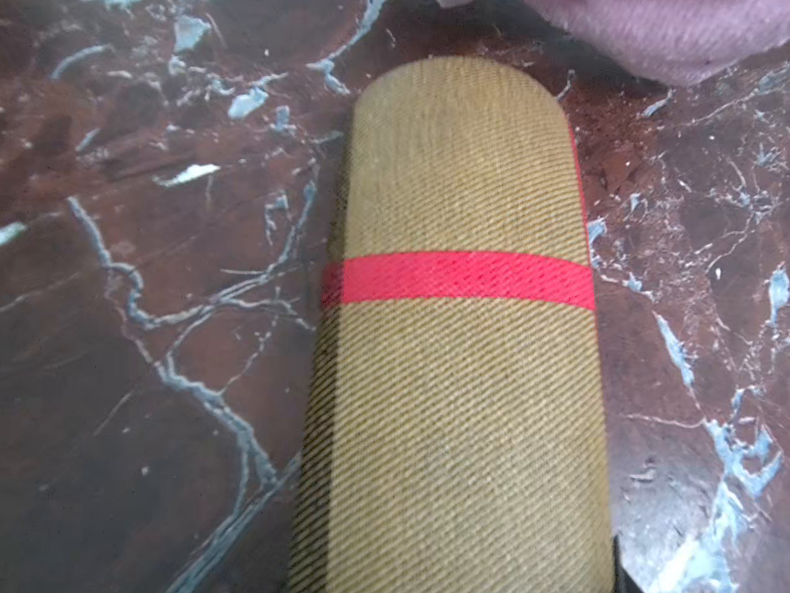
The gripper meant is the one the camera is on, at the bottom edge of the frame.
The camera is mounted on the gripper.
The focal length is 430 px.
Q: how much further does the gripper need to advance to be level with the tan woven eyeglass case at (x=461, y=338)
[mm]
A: Approximately 8 mm.
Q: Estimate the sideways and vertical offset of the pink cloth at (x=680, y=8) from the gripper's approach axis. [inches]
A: Right by 2.4 in / up by 4.2 in.
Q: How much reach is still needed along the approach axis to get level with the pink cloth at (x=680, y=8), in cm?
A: Approximately 8.0 cm.
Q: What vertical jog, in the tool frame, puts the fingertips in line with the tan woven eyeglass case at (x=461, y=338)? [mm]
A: Up by 50 mm.
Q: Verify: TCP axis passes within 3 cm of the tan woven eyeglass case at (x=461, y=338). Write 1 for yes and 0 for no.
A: 0
